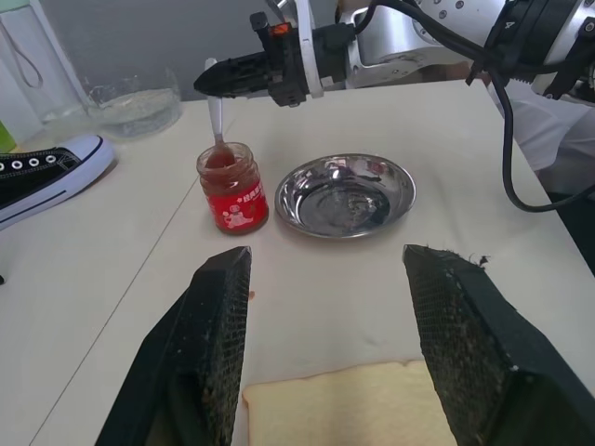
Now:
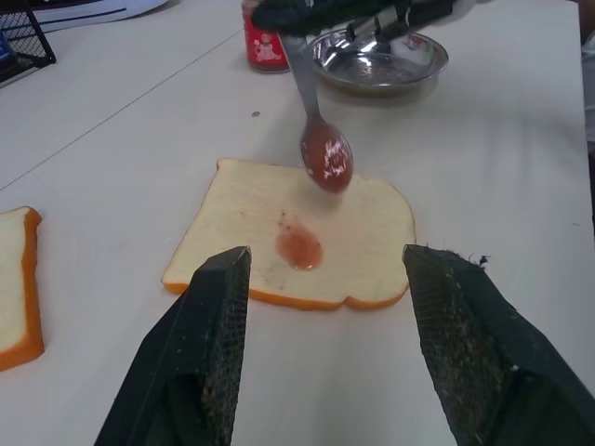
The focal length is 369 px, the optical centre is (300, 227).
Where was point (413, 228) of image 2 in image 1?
hidden
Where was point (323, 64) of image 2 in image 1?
[295, 215]
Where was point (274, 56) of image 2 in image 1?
[246, 220]
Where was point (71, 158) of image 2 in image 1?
[64, 428]
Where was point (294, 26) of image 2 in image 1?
moved
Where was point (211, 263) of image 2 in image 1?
on the gripper
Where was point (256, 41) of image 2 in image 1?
[224, 212]
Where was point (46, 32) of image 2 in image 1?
out of view
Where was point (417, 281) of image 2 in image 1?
on the gripper
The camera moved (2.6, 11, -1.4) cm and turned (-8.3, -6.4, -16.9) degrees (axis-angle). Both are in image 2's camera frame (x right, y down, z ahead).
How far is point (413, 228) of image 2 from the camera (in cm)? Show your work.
Same point in image 1: hidden, so can't triangulate
Estimated depth ≈ 22.7 cm
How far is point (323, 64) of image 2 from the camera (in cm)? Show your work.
Same point in image 1: (295, 215)
Lens distortion: small
With the camera's turn undone = (295, 215) rotated by (8.3, 6.4, 16.9) degrees = (348, 167)
Disparity in y = 167 - 64 = 103 px
Pixels from centre = 167 - 227 = -60 px
Depth = (focal length * move down - pixels from centre * move ahead) / disparity = (369 * 11 - (-60) * (-1.4)) / 103 = (4059 - 84) / 103 = 3975 / 103 = 38.6 cm
